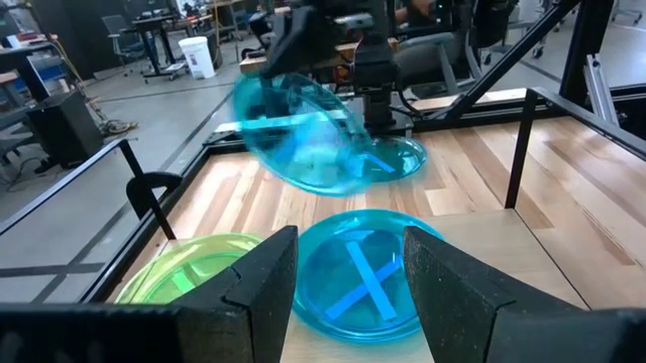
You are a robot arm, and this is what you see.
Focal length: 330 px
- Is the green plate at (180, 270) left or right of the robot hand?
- With respect to the fingers, the green plate at (180, 270) is located on the left.
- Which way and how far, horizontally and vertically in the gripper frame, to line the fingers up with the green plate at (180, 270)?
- To line the gripper up with the green plate at (180, 270) in its own frame, it should move 16.7 centimeters left and 15.2 centimeters down.
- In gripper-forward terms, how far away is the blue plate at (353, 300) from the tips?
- To be level with the blue plate at (353, 300), the gripper must still advance 13.9 centimeters.
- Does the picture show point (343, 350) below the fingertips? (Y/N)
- Y.
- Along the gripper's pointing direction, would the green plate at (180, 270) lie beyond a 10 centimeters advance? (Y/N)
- Y
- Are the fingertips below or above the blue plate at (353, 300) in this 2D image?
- The fingertips appear above the blue plate at (353, 300) in the 2D image.
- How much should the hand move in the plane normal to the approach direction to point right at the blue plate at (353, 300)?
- The alignment correction needed for the blue plate at (353, 300) in the gripper frame is 1.4 centimeters right and 13.9 centimeters down.
